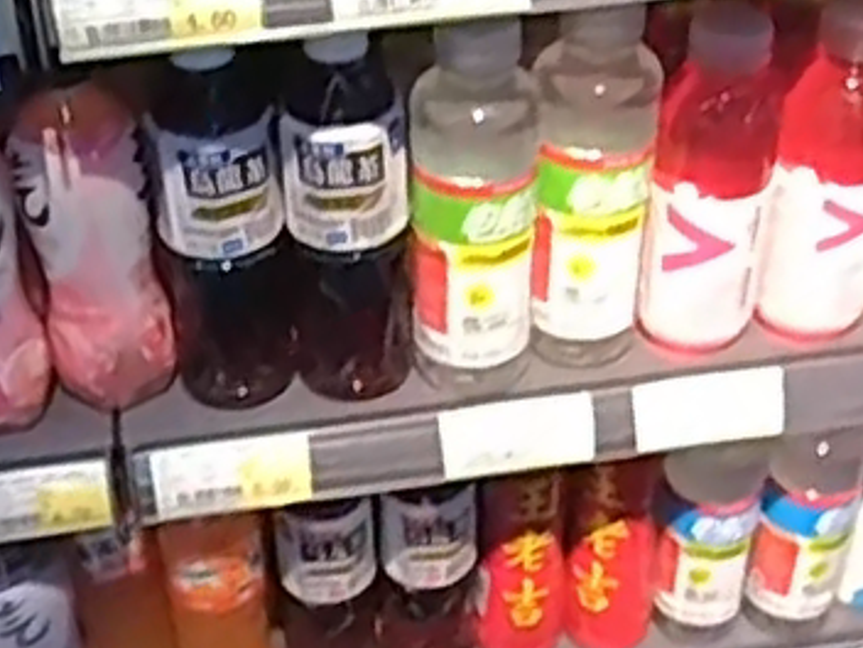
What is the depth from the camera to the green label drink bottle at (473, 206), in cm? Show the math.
Opposite edges: (473, 21), (473, 394)
Physical size parallel to the image plane ≈ 19.2 cm
Size in pixels = 394 - 21 = 373 px
Focal length ≈ 1360 px
Distance = focal length * physical size / size in pixels = 1360 * 19.2 / 373 = 70.0 cm
